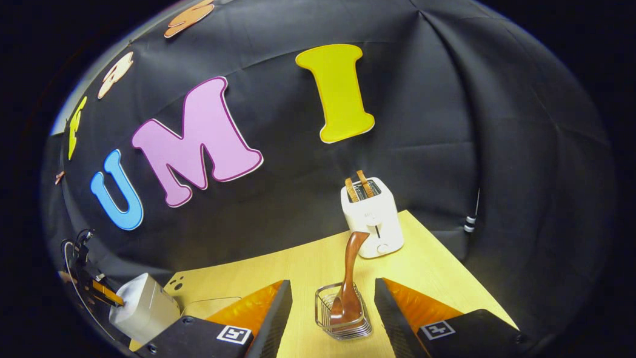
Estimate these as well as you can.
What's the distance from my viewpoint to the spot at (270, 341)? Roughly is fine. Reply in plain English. Close to 6 centimeters.
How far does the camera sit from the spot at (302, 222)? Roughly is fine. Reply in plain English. It's 59 centimeters away.
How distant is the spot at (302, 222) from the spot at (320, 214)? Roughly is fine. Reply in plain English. About 6 centimeters.
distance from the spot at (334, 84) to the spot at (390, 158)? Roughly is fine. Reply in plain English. Approximately 29 centimeters.
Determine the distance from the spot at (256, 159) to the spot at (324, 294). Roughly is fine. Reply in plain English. The distance is about 38 centimeters.
